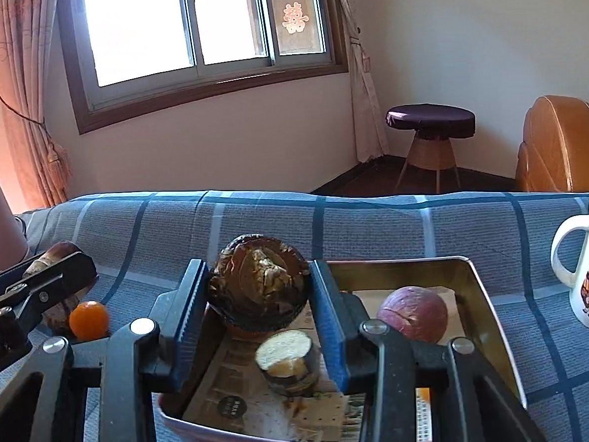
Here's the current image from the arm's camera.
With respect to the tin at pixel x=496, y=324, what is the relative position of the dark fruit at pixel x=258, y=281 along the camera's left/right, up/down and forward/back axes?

left: 14.8 cm, then up: 5.1 cm, then back: 2.6 cm

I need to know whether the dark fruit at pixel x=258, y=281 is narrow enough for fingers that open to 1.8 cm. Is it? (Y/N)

N

